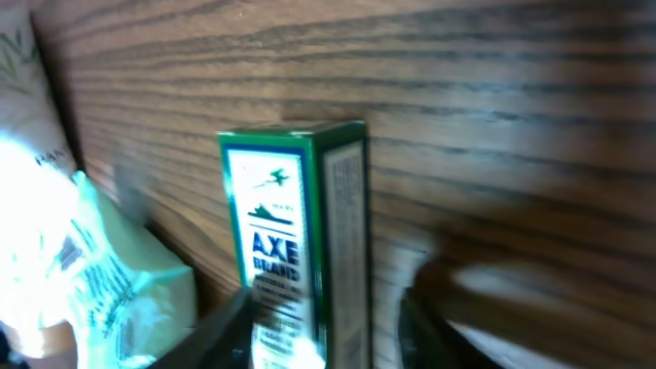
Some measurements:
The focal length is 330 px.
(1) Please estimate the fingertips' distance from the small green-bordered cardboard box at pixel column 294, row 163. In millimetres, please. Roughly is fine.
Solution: 44 mm
